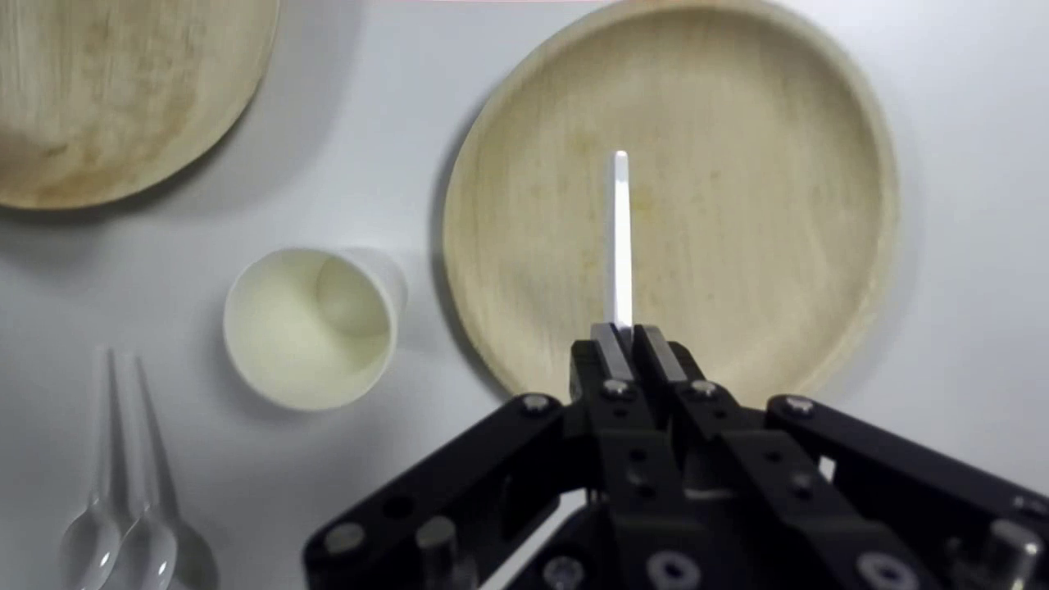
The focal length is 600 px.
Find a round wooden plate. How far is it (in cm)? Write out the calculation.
Position in the image: (706, 165)
Edges: (447, 186), (898, 212)
Span in pixels = sqrt((898 - 447)**2 + (212 - 186)**2) = 452 px
Real span ~ 24.1 cm
Depth = focal length * real span / span in pixels = 600 * 24.1 / 452 = 32.0 cm
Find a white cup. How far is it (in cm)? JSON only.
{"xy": [307, 328], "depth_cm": 34.7}
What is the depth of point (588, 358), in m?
0.156
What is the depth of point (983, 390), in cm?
37.1
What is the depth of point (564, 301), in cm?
35.0
